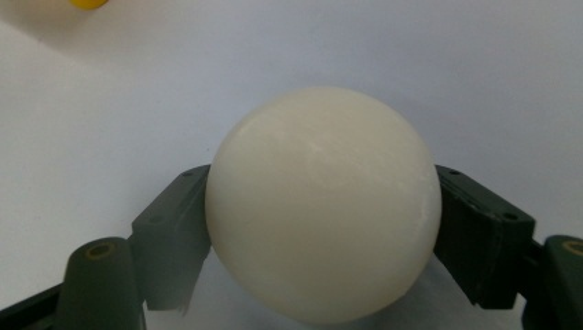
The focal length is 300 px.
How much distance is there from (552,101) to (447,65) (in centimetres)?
3.9

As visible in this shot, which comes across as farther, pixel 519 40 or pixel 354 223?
pixel 519 40

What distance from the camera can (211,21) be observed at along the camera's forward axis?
0.455ft

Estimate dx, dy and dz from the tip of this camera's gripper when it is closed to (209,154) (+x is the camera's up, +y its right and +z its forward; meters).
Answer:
(0.011, -0.043, 0.014)

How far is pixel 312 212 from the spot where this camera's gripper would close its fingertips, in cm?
4.3

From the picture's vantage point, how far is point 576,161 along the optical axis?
4.18 inches

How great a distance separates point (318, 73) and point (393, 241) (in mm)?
81

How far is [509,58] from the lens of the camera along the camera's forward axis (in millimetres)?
116

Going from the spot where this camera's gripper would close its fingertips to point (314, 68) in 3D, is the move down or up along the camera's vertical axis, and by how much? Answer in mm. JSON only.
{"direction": "up", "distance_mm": 48}

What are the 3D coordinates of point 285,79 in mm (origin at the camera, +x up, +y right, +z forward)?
(37, -2, 128)

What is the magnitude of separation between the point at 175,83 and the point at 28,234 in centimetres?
9.2

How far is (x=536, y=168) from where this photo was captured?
4.23 inches

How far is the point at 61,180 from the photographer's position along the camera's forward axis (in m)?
0.13

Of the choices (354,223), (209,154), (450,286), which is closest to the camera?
(354,223)

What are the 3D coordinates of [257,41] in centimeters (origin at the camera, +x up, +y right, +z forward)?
(5.5, -1.5, 13.3)

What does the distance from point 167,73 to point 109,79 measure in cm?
2.9

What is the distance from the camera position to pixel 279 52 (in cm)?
13.1

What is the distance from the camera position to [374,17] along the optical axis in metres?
0.13

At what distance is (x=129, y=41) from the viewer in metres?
0.14

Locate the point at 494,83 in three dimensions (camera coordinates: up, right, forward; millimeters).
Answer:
(32, 79, 115)

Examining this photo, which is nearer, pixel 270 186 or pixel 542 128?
pixel 270 186

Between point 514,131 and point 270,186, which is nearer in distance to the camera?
point 270,186

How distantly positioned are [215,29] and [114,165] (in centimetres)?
7.6

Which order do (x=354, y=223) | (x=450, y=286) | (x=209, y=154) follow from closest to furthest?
(x=354, y=223) < (x=450, y=286) < (x=209, y=154)

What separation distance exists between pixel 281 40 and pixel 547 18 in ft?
0.35

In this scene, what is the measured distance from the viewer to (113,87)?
13.9 cm

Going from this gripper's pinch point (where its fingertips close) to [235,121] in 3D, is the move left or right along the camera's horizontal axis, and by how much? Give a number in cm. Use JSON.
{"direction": "left", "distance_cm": 3.2}
